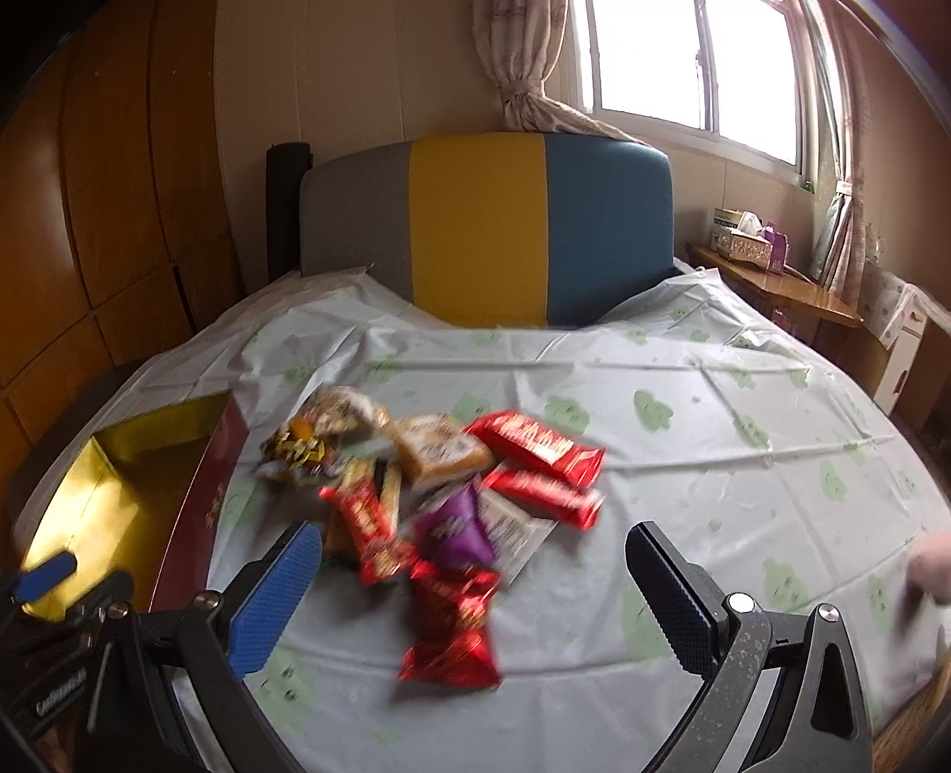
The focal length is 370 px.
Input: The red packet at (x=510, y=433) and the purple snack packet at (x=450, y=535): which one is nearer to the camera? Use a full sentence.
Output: Out of the red packet at (x=510, y=433) and the purple snack packet at (x=450, y=535), closest to the camera is the purple snack packet.
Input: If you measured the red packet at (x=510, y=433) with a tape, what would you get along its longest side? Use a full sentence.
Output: The real-world length of the red packet at (x=510, y=433) comes to approximately 4.4 inches.
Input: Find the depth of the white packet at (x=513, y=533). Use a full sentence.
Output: The range from the camera to the white packet at (x=513, y=533) is 9.1 inches.
